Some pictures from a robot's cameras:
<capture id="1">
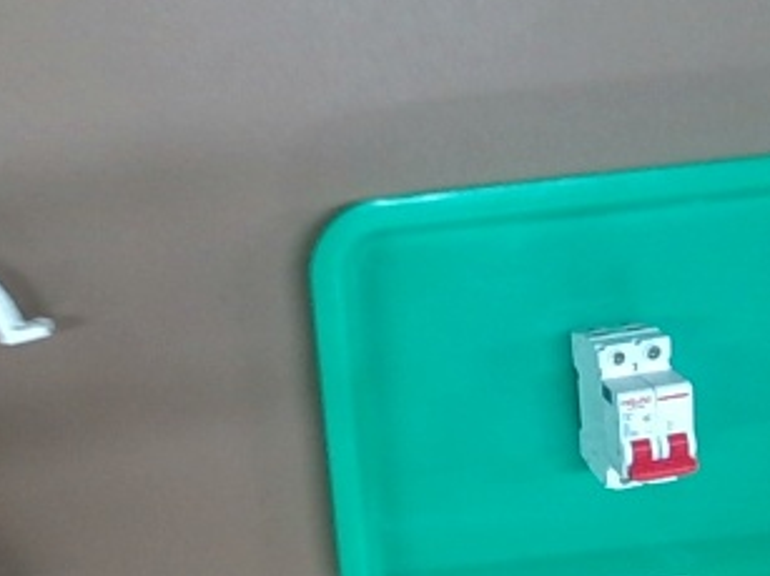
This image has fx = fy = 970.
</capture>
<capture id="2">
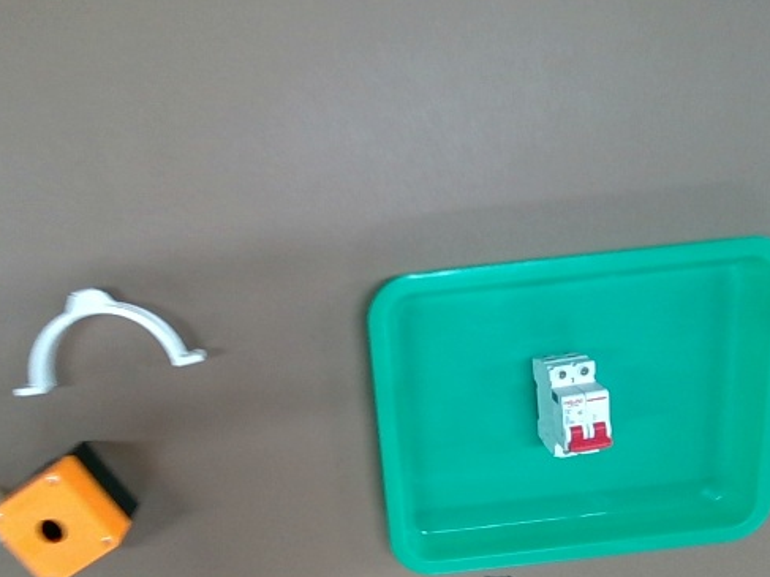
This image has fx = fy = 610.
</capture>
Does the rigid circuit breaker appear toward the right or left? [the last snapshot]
Right.
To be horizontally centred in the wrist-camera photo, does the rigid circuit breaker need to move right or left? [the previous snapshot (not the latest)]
Left.
